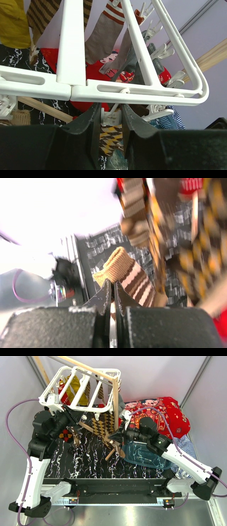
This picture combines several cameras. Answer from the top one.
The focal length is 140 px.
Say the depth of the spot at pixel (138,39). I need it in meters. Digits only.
0.192
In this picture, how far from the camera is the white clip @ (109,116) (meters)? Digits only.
0.135
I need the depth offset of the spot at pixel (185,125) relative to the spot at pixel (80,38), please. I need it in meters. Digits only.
0.750
